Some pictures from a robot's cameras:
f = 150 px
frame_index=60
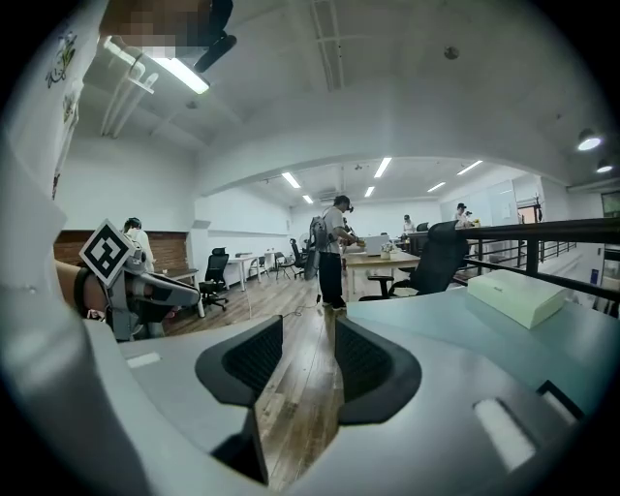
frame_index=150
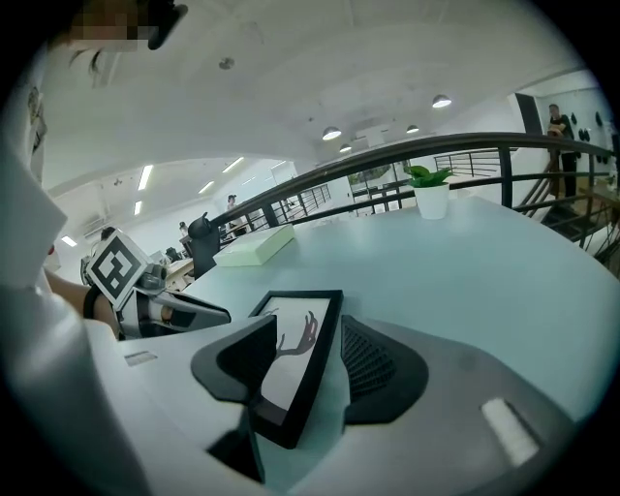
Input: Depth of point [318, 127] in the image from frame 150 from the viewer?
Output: Roughly 3.9 metres from the viewpoint.
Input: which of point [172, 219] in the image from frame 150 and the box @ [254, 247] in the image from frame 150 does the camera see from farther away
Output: Point [172, 219] in the image from frame 150 is deeper.
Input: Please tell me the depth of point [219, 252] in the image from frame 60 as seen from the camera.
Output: About 2.5 metres.
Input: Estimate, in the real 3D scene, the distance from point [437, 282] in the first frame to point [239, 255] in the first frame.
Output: It comes to 3.7 metres.
